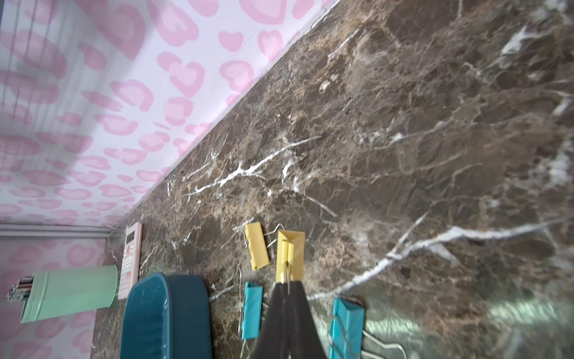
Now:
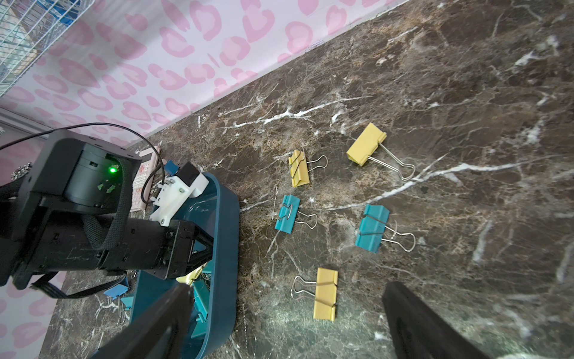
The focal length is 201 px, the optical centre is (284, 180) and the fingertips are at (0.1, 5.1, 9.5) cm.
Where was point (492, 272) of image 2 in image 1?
out of view
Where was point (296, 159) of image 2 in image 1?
[249, 237]
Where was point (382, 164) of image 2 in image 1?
[346, 233]
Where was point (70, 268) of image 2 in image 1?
out of view
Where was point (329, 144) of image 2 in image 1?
[284, 207]
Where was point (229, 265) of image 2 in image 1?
out of view
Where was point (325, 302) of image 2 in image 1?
out of view
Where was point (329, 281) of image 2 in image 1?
out of view
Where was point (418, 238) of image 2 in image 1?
[410, 354]
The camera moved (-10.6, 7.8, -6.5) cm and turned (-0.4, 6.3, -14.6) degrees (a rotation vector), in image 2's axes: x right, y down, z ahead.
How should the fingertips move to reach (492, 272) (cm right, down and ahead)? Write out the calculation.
In image 1: out of view, so can't triangulate
Depth by eye ≈ 19.1 cm
Right of the camera ≈ 19.8 cm
Down from the camera ≈ 8.2 cm
From the fingertips = (right, down, depth) - fingertips = (19.8, 8.2, 19.1) - (0.1, 5.1, 9.5) = (19.7, 3.1, 9.6) cm
Between the fingers? no
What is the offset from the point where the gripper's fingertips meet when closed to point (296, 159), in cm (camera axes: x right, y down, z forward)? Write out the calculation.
In image 1: (249, 237)
Lens distortion: small
With the camera's turn undone = (249, 237) rotated by (0.4, -6.3, 14.6) degrees = (212, 223)
Shift in x = 212 - 296 = -84 px
Pixels from centre = 212 - 284 = -72 px
Depth = (focal length · move right - pixels from centre · move ahead) / shift = (201 · (-10.6) - (-72) · (-6.5)) / (-84) = (-2130.6 - 468) / (-84) = -2598.6 / (-84) = 30.9 cm
Right of the camera ≈ 1.9 cm
Down from the camera ≈ -2.9 cm
From the fingertips = (right, down, depth) - fingertips = (1.9, -2.9, 30.9) - (0.1, 5.1, 9.5) = (1.8, -8.0, 21.4) cm
Between the fingers? no
